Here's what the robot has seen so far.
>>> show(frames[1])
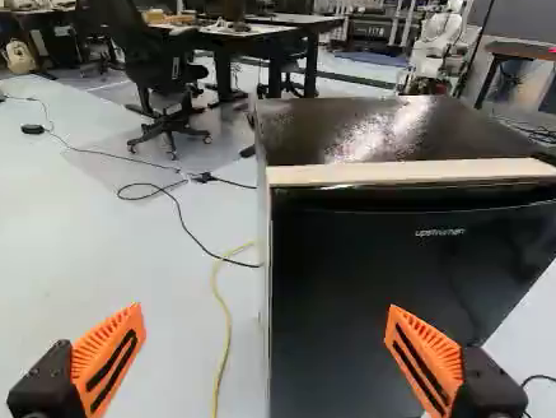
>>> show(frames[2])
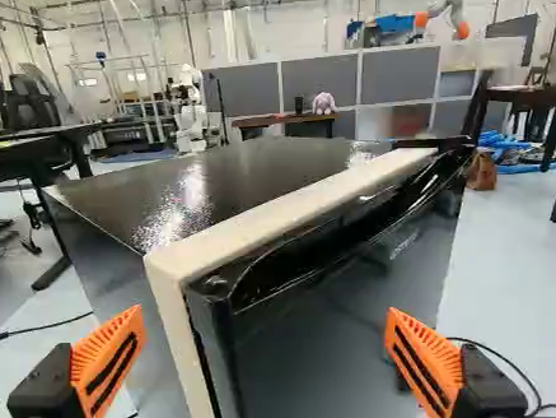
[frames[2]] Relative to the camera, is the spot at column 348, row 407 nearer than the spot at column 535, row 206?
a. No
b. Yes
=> b. Yes
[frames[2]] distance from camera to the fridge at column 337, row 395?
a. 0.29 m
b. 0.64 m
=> a. 0.29 m
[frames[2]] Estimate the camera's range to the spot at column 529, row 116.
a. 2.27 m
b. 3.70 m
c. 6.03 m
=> b. 3.70 m
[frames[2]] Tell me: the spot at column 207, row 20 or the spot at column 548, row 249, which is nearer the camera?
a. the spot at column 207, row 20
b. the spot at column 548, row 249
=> b. the spot at column 548, row 249
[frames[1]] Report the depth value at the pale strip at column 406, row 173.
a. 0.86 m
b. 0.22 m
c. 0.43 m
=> c. 0.43 m
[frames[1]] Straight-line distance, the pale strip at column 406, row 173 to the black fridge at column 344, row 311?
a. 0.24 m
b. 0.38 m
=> a. 0.24 m
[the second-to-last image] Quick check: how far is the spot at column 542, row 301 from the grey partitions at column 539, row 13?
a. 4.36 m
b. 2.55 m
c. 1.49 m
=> b. 2.55 m
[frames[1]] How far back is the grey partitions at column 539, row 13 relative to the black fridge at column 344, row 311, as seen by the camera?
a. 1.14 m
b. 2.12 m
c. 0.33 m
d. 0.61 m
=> b. 2.12 m
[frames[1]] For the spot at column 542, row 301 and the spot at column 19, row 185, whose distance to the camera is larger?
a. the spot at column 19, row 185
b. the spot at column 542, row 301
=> a. the spot at column 19, row 185
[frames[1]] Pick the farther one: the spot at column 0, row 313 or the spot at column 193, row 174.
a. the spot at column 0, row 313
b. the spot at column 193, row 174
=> b. the spot at column 193, row 174
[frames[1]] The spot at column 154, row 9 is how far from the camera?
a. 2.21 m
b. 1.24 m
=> a. 2.21 m
